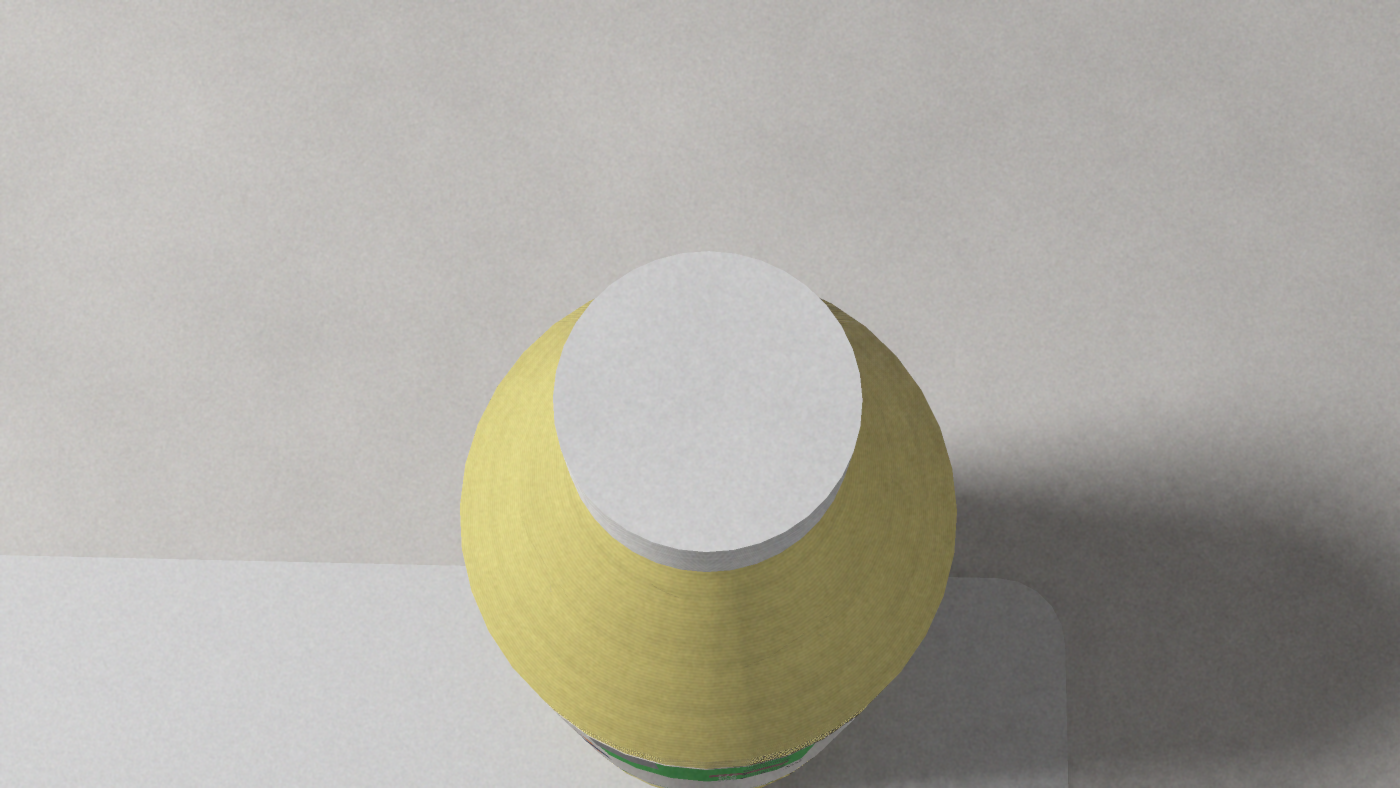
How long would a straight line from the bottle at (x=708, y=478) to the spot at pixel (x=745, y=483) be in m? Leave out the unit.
0.004
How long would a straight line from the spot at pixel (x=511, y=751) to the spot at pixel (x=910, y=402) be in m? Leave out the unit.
0.161
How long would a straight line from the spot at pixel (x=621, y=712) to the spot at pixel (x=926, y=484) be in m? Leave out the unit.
0.046
